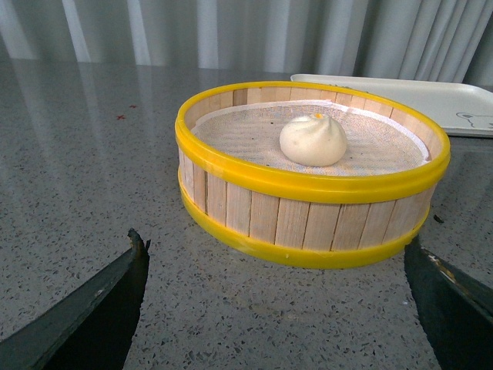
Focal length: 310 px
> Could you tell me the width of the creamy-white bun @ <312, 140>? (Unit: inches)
2.3 inches
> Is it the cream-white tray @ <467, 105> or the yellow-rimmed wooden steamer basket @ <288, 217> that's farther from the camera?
the cream-white tray
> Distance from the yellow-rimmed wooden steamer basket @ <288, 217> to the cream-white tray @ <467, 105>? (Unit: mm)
560 millimetres
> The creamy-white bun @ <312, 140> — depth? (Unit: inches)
9.9 inches
